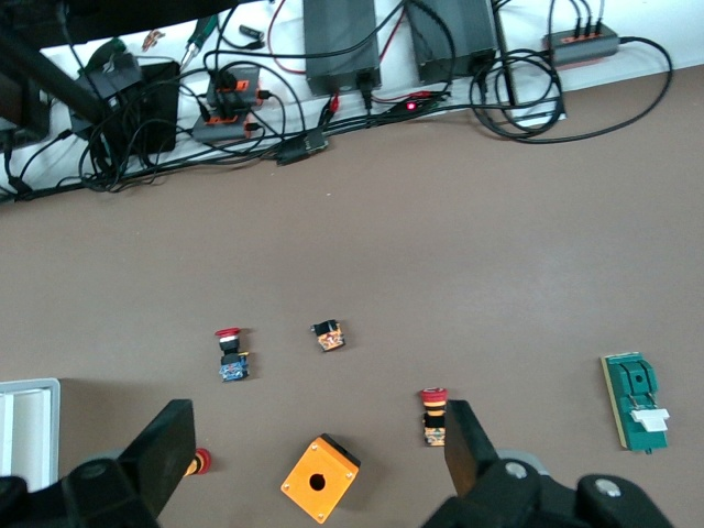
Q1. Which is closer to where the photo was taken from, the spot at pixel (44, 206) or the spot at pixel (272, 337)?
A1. The spot at pixel (272, 337)

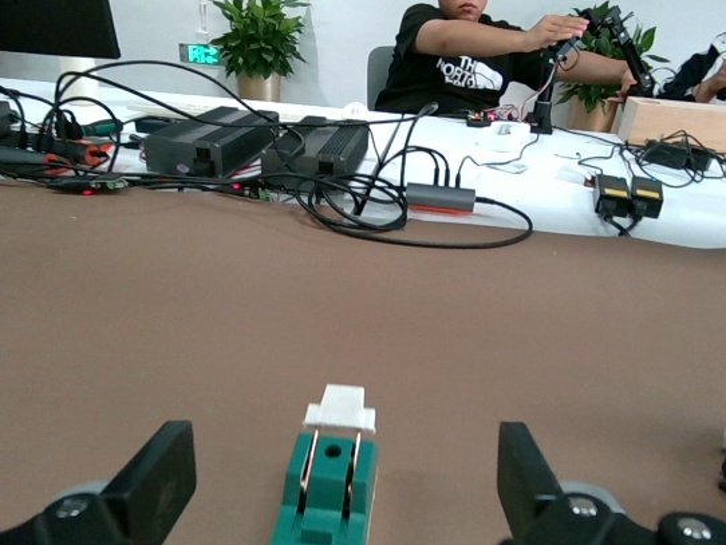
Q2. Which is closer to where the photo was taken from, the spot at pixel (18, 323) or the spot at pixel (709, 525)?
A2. The spot at pixel (709, 525)

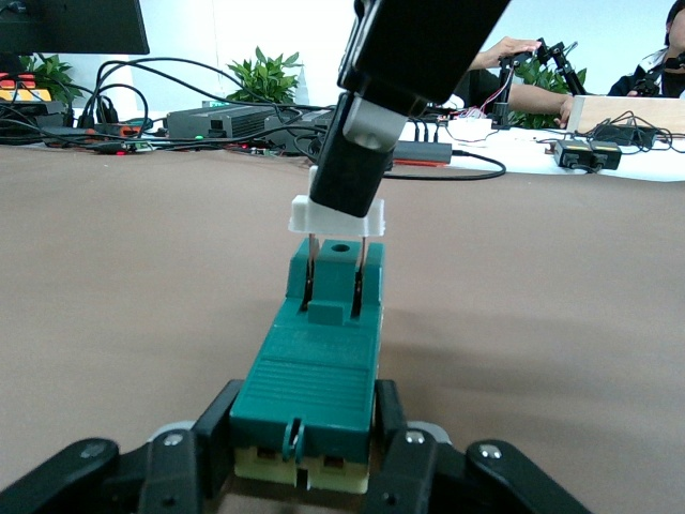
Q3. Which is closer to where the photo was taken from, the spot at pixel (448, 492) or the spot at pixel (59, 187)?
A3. The spot at pixel (448, 492)

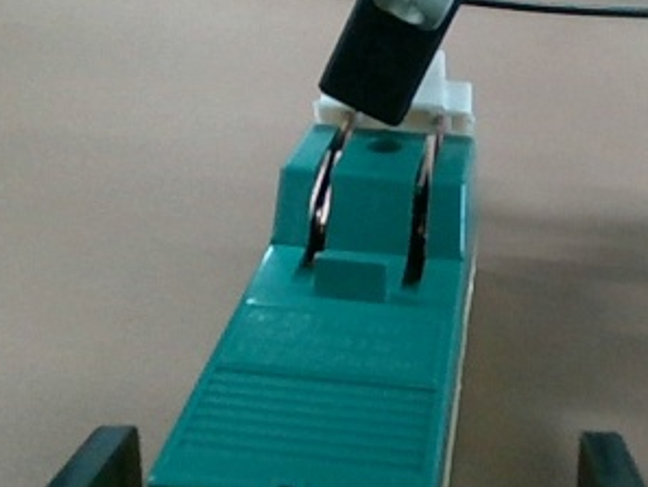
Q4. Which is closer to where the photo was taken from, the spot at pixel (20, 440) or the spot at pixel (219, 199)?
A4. The spot at pixel (20, 440)

